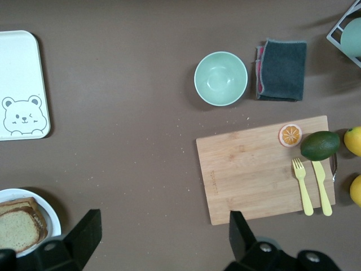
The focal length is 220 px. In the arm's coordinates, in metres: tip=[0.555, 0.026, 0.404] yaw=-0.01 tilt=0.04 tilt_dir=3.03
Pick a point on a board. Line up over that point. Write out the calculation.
Board: pixel (253, 170)
Where the gripper would land: (182, 141)
Gap right in the image ≈ 0.184 m
Gap up in the image ≈ -0.075 m
Image right, in the arm's axes = (cos(yaw), sin(yaw)) = (cos(-0.01), sin(-0.01)) = (1.000, -0.010)
Image up, in the arm's axes = (-sin(yaw), cos(yaw)) = (0.010, 1.000)
Move = gap right · image right + gap up · image up = 0.184 · (1.000, -0.010) + (-0.075) · (0.010, 1.000) = (0.183, -0.077) m
Target = tip + move = (0.555, 0.026) + (0.183, -0.077) = (0.738, -0.051) m
Length of the move = √(0.183² + (-0.077)²) = 0.199 m
Lined up before the move (within 0.02 m)? 0.199 ≥ 0.02, so no
